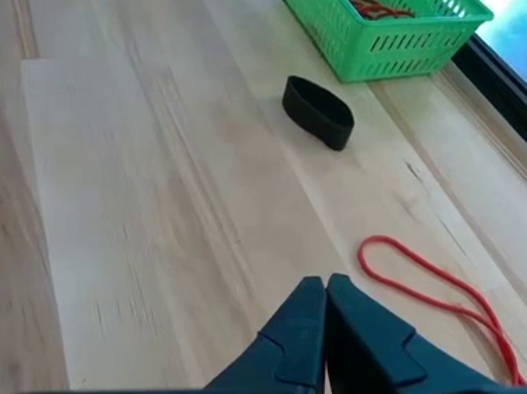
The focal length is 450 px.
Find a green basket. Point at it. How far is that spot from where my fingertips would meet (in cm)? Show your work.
Where the fingertips would meet: pixel (329, 294), depth ≈ 10.9 cm
Green basket: pixel (386, 48), depth ≈ 30.0 cm
Ahead = object depth − fingertip depth = 30.0 − 10.9 = 19.1 cm
Right of the fingertips ≈ 5.7 cm
Down from the fingertips ≈ -13.1 cm
Straight-line distance = √(ahead² + right² + down²) = √(19.1² + 5.7² + (-13.1)²) = 23.9 cm
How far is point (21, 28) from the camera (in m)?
0.293
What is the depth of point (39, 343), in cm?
18.2
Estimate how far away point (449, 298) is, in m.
0.234
